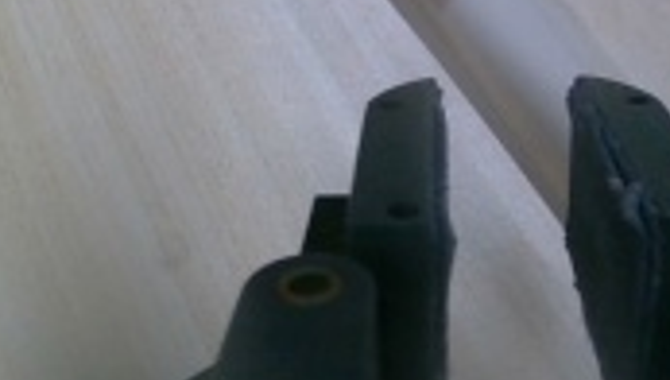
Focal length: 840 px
A string stretched from the surface at (87,269) to the surface at (149,250) would measure 1.1 cm.
Seen from the camera, the surface at (381,191) lies at a depth of 7.8 cm.
Checking the surface at (300,350) against the surface at (273,17), the one with less depth is the surface at (300,350).
The distance between the lens and the surface at (87,269) is 15.1 cm.
